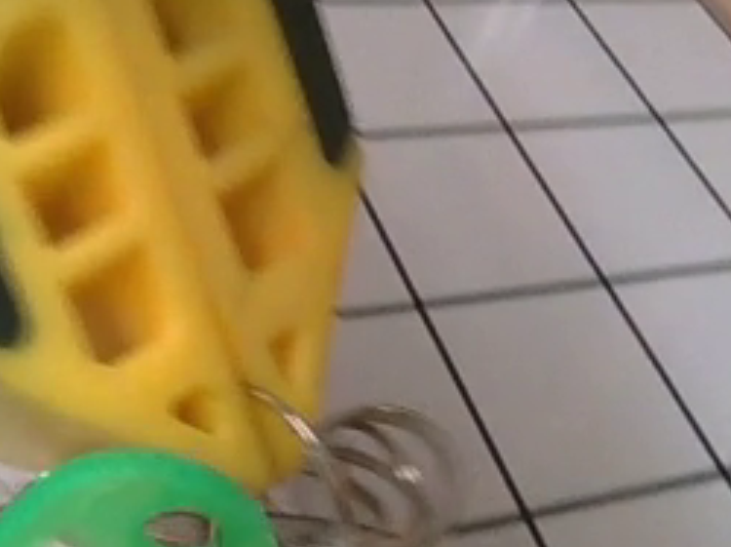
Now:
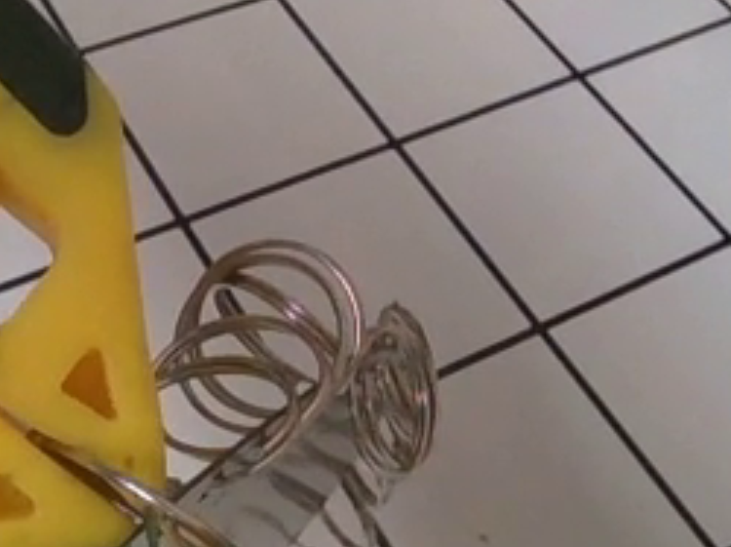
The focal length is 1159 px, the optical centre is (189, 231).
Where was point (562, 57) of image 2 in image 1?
[592, 260]
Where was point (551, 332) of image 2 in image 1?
[537, 522]
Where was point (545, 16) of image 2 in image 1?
[581, 217]
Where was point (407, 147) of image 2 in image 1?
[430, 312]
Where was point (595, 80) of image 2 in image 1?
[619, 290]
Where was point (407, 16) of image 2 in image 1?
[452, 186]
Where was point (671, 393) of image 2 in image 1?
out of view
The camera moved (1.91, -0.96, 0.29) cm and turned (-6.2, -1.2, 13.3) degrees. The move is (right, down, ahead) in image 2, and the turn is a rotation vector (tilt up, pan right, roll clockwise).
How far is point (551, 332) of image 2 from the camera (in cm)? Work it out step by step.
In image 1: (537, 522)
Lens distortion: small
Without the rotation = (537, 522) rotated by (6.2, 1.2, -13.3) degrees = (600, 305)
Disparity in x = 600 − 551 = 49 px
Pixels from centre = 600 − 189 = 411 px
Depth = (focal length × move right − pixels from centre × move ahead) ÷ disparity = (1159 × 1.91 − 411 × 0.29) ÷ 49 = (2213.69 − 119.19) ÷ 49 = 2094.5 ÷ 49 = 42.7 cm
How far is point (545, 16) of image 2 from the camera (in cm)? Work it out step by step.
In image 1: (581, 217)
Lens distortion: small
Without the rotation = (581, 217) rotated by (6.2, 1.2, -13.3) degrees = (584, -3)
Disparity in x = 584 − 545 = 39 px
Pixels from centre = 584 − 189 = 395 px
Depth = (focal length × move right − pixels from centre × move ahead) ÷ disparity = (1159 × 1.91 − 395 × 0.29) ÷ 39 = (2213.69 − 114.55) ÷ 39 = 2099.14 ÷ 39 = 53.8 cm
